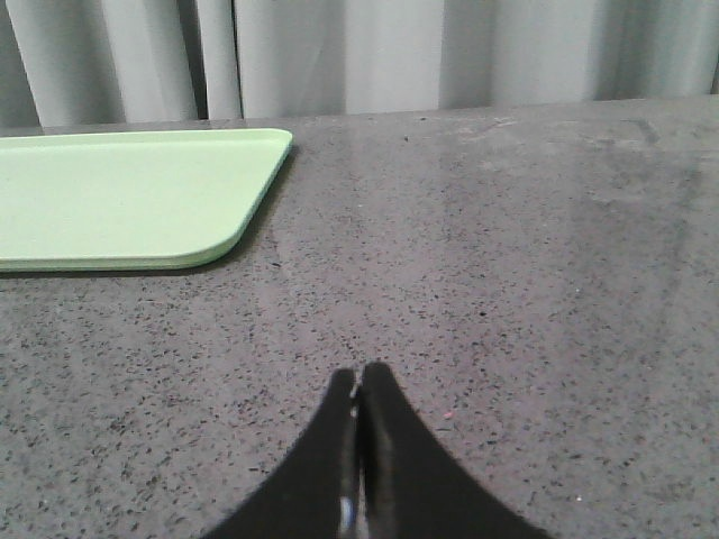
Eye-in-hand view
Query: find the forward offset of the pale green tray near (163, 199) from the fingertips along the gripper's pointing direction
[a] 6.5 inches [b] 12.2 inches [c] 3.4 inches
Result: [b]
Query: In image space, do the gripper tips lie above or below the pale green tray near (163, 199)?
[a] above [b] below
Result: [b]
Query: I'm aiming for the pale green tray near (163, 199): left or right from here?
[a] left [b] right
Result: [a]
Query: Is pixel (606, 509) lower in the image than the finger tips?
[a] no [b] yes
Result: [b]
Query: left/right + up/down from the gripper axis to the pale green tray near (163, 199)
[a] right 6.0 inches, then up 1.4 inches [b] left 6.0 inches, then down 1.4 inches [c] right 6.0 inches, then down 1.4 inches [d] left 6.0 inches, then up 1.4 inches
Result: [b]
